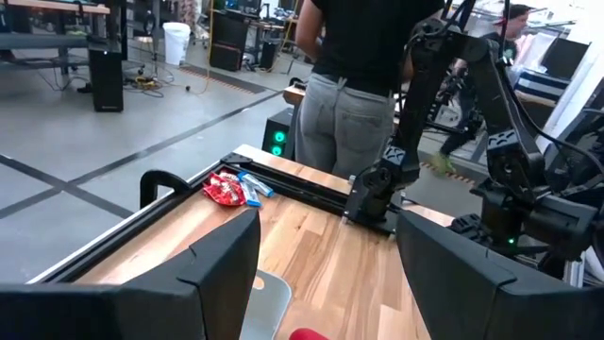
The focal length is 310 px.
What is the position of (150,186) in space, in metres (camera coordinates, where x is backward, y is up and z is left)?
(-0.606, -0.028, 0.305)

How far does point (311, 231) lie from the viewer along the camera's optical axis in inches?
24.36

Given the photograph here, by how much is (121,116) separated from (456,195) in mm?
3392

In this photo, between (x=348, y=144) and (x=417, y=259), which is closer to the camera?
(x=417, y=259)

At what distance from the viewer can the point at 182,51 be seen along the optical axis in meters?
4.986

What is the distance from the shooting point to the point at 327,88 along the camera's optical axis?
0.985 meters

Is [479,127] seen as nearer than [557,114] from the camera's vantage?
Yes

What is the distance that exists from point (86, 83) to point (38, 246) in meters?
2.675

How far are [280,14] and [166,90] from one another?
2.610 metres

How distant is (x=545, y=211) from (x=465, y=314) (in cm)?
46.7

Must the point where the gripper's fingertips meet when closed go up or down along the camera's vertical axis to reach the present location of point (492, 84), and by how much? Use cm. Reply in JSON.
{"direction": "up", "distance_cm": 15.2}

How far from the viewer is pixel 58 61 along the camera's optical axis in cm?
325.1

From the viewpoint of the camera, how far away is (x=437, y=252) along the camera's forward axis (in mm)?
79

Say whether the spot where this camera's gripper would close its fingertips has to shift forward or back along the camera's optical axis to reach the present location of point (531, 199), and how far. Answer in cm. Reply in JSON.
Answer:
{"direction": "forward", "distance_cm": 31.3}

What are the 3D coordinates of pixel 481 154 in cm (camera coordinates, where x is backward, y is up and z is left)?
(-360.8, 21.4, -211.2)

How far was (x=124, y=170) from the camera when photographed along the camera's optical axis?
2234 millimetres

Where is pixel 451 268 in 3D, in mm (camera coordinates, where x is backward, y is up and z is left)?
(-73, -23, -36)

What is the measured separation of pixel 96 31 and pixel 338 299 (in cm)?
422.1

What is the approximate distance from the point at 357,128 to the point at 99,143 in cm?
239.4

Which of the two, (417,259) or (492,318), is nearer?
(492,318)

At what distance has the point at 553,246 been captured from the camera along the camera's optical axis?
0.413 metres

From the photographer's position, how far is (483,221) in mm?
498

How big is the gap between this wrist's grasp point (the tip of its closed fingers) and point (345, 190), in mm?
682

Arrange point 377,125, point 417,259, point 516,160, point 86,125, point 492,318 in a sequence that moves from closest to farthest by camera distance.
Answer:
point 492,318
point 417,259
point 516,160
point 377,125
point 86,125

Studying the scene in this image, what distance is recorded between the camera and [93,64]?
9.330 ft

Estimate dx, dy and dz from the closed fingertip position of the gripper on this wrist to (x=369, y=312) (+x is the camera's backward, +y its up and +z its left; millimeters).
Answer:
(-362, -197, -91)

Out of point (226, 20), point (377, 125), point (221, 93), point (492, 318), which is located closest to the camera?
point (492, 318)
